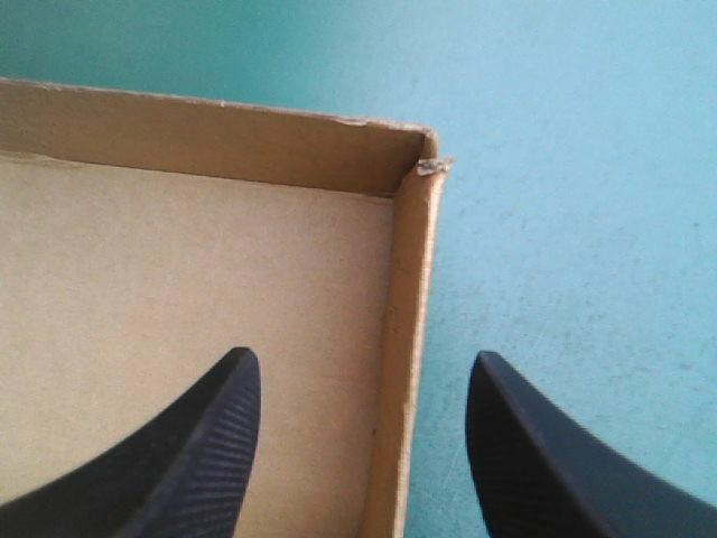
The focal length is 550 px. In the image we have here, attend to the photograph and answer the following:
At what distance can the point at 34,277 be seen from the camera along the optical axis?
28.2cm

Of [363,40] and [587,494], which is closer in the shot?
[587,494]

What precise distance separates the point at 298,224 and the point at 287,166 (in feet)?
0.128

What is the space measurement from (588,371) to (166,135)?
225 millimetres

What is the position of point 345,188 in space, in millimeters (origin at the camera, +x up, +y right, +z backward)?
(27, -6, -279)

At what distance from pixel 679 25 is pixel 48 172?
0.331 meters

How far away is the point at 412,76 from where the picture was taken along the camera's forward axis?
288mm

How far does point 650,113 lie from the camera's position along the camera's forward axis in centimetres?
28.2

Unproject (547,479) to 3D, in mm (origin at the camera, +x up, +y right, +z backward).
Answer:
(-32, 26, -77)

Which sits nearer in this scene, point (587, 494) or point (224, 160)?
point (587, 494)

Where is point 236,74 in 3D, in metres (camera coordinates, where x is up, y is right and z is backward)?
(0.088, -0.063, -0.290)

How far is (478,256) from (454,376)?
6.1cm

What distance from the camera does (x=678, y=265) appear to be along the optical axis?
276 millimetres

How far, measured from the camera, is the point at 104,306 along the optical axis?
0.920 ft

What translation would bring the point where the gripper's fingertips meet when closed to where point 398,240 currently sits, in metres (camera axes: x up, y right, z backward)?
(0.033, 0.018, -0.142)

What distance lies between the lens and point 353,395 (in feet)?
0.898

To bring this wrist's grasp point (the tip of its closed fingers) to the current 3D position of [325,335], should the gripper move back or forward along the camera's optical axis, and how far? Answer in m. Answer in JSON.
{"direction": "forward", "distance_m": 0.155}

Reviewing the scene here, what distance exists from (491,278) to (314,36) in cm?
15.5

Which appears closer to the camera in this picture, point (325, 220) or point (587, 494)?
point (587, 494)

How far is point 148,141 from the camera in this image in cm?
24.2

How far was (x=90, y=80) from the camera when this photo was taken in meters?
0.291

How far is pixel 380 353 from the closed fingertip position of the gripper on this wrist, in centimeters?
15.4

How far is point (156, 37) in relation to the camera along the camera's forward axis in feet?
0.959

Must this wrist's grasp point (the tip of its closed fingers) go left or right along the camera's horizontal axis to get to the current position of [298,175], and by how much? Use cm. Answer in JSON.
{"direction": "left", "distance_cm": 2.9}

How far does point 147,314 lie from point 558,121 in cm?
23.0
